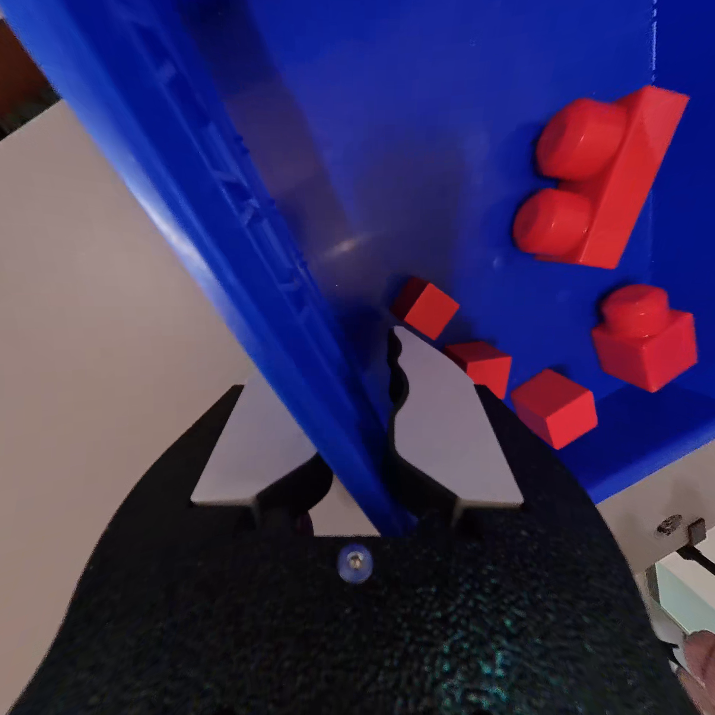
(1) In terms of distance to the camera, which is greater: the surface at (217, 627) or the surface at (358, 37)? Reply in plain English.
Solution: Farther: the surface at (358, 37)
(2) What's the distance from my viewpoint to the surface at (404, 242)? Reply in plain English.
Solution: Roughly 14.2 cm from the viewpoint.
(3) depth of the surface at (404, 137)
Reply in plain English.
Solution: Somewhere near 12.5 cm.
(4) Quick sanity check: the surface at (198, 85) more than 4 cm out from the camera?
Solution: yes
(5) Is the surface at (655, 363) nearer the camera than the surface at (431, 131) is?
Solution: no
(6) Any idea how far the surface at (655, 363) is from the surface at (431, 131)? Reply in plain English.
Solution: Around 17.2 cm.
(7) Please compute the straight-line distance between the surface at (404, 242) and the surface at (198, 85). Reply in plain English.
Solution: Roughly 9.1 cm.
